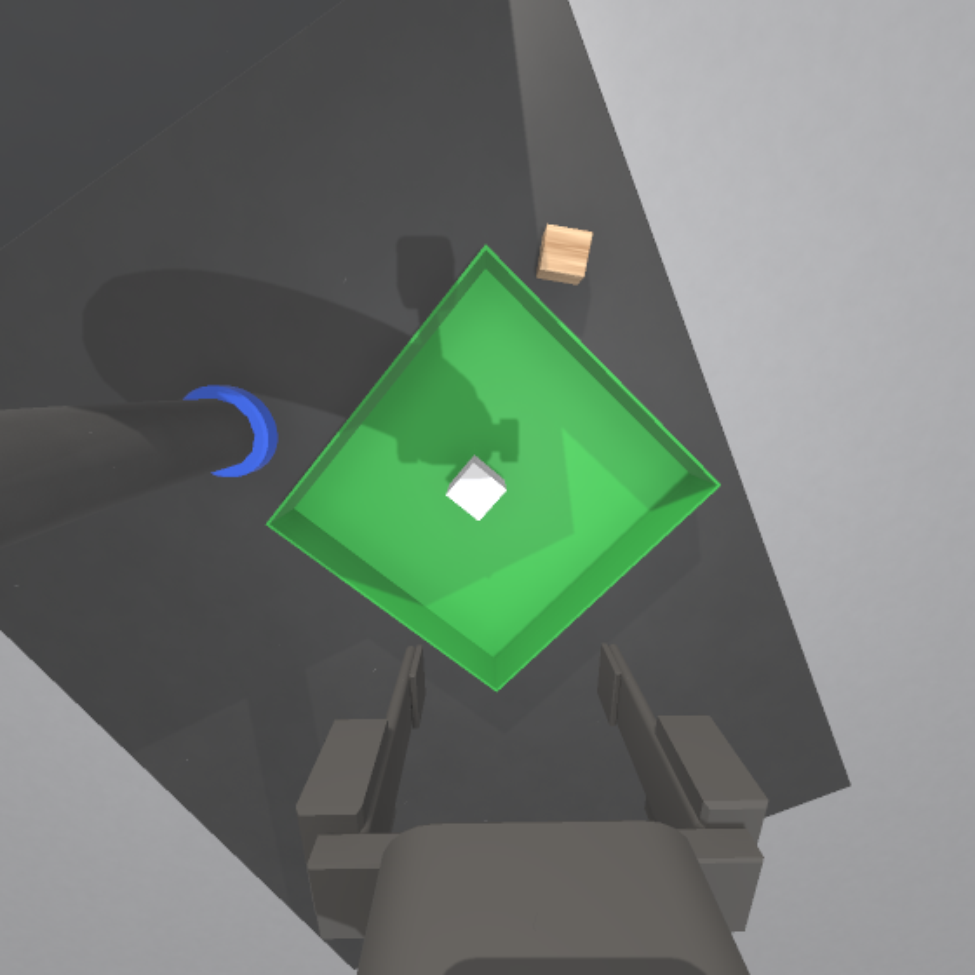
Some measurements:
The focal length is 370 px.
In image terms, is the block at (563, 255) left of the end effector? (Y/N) N
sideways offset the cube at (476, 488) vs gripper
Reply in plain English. For the fingers to line up with the cube at (476, 488), the hand should shift 1.8 centimeters to the left.
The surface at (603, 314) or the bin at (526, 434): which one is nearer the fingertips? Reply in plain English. From the fingertips, the nearer of the surface at (603, 314) and the bin is the bin.
